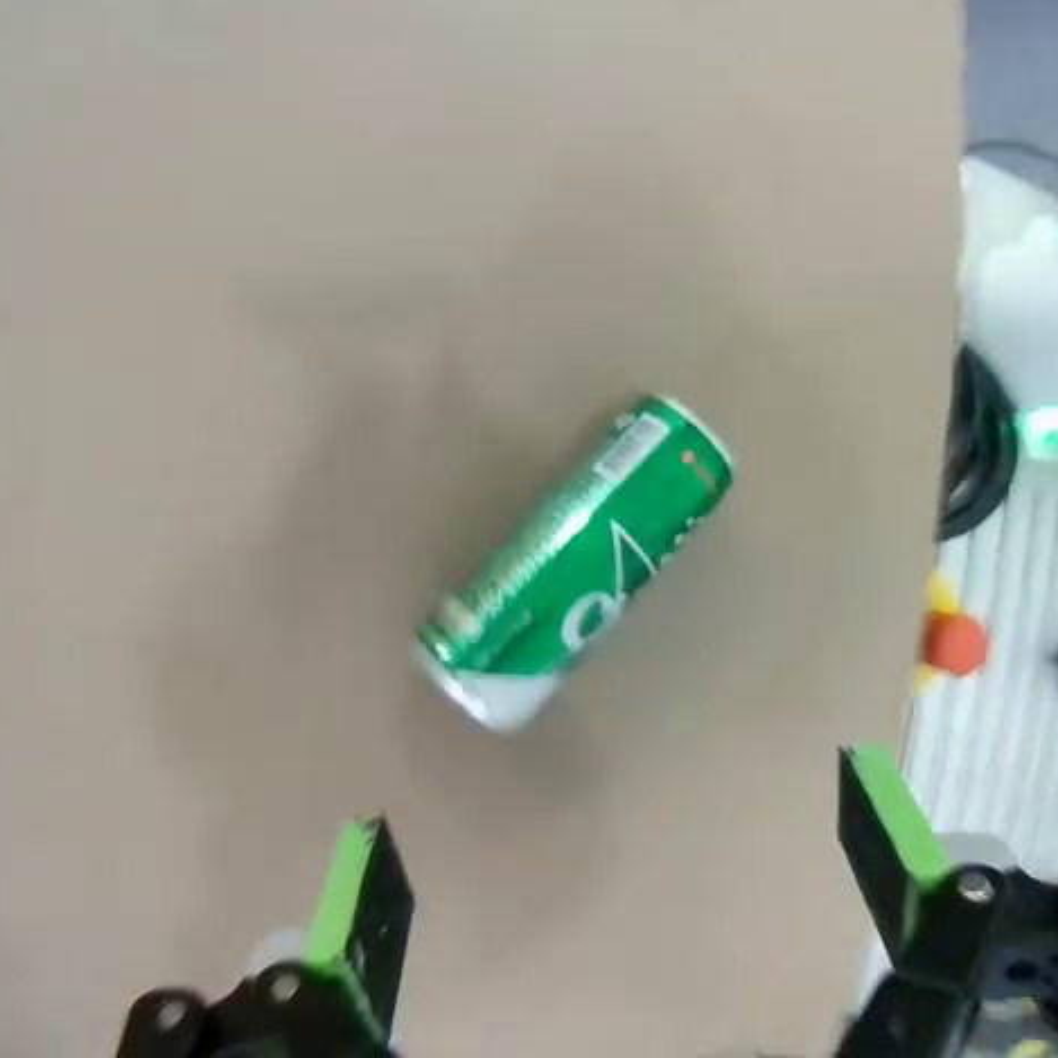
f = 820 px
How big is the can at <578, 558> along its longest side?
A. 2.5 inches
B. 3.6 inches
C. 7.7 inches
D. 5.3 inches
D. 5.3 inches
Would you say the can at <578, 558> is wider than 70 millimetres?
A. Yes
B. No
B. No
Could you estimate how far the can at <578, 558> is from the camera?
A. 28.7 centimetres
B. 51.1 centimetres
A. 28.7 centimetres
